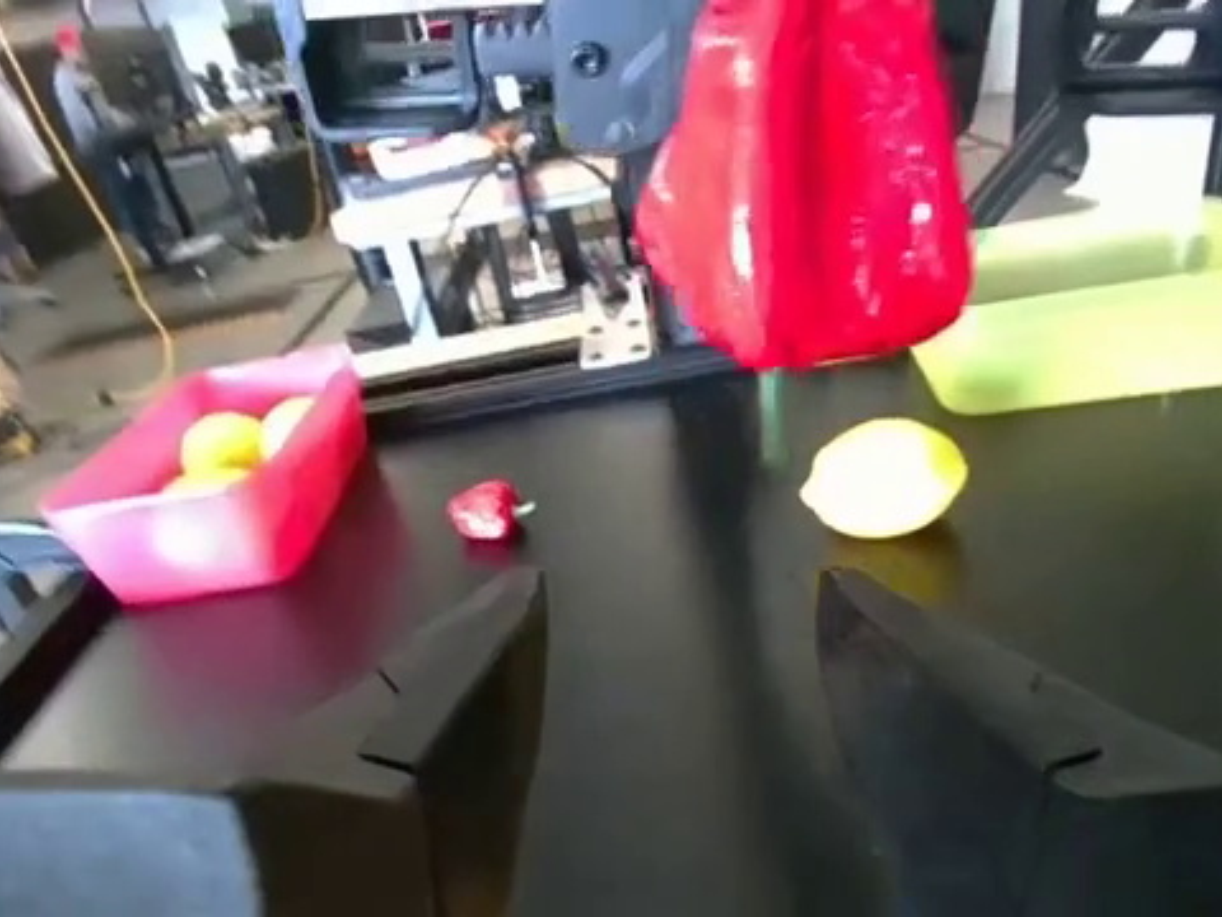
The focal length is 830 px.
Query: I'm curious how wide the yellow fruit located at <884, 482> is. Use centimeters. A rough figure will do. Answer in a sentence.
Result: For the yellow fruit located at <884, 482>, the width is 6 centimeters.
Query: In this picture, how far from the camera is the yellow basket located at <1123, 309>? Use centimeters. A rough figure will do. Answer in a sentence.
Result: The camera is separated from the yellow basket located at <1123, 309> by 40 centimeters.
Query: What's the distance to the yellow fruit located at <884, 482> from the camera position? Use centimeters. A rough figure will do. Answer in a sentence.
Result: The yellow fruit located at <884, 482> sits 36 centimeters from the camera.
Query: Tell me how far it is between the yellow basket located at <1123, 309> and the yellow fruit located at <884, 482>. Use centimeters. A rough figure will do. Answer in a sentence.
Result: Measured in 3D, the distance from the yellow basket located at <1123, 309> to the yellow fruit located at <884, 482> is 16 centimeters.
